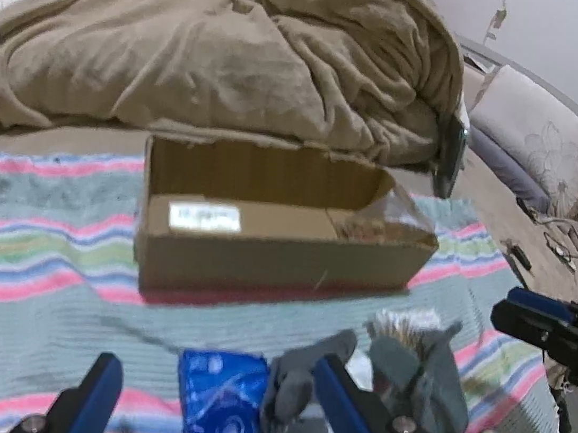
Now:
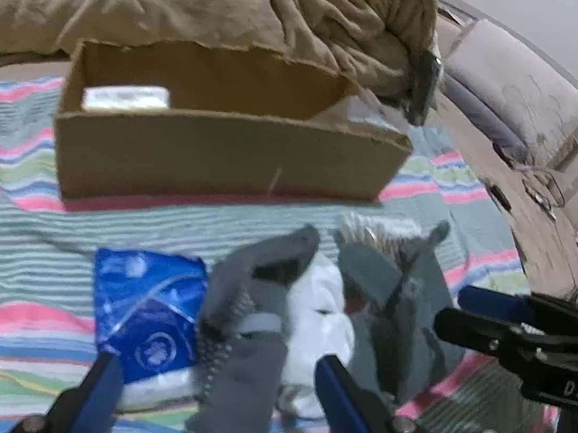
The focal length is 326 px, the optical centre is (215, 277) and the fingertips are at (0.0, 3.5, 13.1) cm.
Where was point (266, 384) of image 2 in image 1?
out of view
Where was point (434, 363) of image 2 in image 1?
[442, 431]
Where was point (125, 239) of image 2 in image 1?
[198, 333]
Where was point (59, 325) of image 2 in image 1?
[151, 407]
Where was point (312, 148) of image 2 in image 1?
[353, 255]
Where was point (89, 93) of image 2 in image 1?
[173, 209]
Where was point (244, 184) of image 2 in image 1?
[295, 282]
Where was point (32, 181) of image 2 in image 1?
[110, 270]
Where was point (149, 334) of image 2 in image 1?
[226, 417]
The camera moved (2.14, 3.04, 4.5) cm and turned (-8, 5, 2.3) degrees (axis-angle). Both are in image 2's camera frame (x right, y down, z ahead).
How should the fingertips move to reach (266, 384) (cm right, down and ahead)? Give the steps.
Match in image 1: out of view, so can't triangulate
Estimated depth ≈ 12.5 cm
Right of the camera ≈ 2.0 cm
Down from the camera ≈ 4.3 cm
Offset = (right, down, depth) - fingertips = (2.0, 4.3, 12.5) - (0.0, 3.5, 13.1) = (2.0, 0.8, -0.6) cm
Would the fingertips close on that exact spot? maybe
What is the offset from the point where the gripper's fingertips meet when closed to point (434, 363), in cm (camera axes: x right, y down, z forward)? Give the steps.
Match in image 1: (442, 431)
Lens distortion: too large to triangulate
Estimated depth ≈ 15.1 cm
Right of the camera ≈ 12.5 cm
Down from the camera ≈ 5.0 cm
Offset = (right, down, depth) - fingertips = (12.5, 5.0, 15.1) - (0.0, 3.5, 13.1) = (12.5, 1.5, 2.0) cm
Would the fingertips close on that exact spot? no
